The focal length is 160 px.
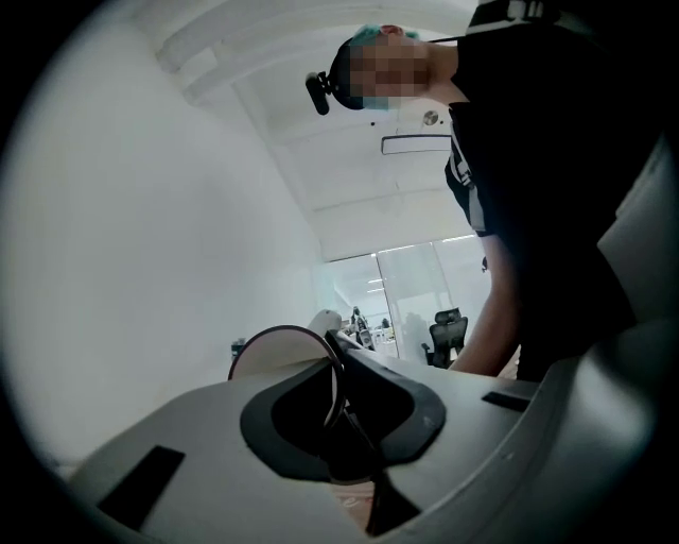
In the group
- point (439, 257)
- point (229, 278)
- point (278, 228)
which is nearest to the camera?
point (229, 278)

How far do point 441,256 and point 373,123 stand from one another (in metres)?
2.780

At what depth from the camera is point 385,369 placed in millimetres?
75

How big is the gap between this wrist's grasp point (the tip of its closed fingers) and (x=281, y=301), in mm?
968

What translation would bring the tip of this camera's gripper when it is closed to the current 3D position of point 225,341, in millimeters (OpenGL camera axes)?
(-425, -202, -372)

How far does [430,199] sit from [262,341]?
3.151 m

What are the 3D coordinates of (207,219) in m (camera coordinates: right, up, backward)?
(-0.496, 0.195, -0.481)

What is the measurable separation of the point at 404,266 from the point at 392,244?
1.949ft

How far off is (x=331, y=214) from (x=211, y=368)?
236.8 centimetres

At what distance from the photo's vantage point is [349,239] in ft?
8.747

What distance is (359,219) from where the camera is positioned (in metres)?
2.508

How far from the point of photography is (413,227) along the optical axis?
8.917ft

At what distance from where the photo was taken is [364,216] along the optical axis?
249.4 cm

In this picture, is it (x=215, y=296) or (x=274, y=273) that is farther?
(x=274, y=273)

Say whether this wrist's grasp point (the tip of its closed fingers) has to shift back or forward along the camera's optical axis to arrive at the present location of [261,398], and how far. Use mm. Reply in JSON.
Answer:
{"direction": "back", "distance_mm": 60}

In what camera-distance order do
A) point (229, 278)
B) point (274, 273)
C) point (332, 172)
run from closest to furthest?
point (229, 278)
point (274, 273)
point (332, 172)

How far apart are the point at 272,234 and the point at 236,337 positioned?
688mm

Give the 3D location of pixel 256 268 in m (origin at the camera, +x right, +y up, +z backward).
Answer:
(-0.436, 0.017, -0.774)

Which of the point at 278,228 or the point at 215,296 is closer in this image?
the point at 215,296

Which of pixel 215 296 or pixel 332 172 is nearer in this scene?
pixel 215 296

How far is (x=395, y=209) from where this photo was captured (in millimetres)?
2507

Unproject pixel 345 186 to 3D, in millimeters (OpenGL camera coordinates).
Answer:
(72, 1196, -2089)

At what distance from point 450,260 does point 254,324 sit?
142.87 inches

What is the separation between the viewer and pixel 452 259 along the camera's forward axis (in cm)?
299.6

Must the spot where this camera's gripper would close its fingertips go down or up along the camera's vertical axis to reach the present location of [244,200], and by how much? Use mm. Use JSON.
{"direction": "up", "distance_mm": 429}

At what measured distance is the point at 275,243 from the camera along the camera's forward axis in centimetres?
102.9

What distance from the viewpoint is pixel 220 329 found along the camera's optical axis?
47.2 cm
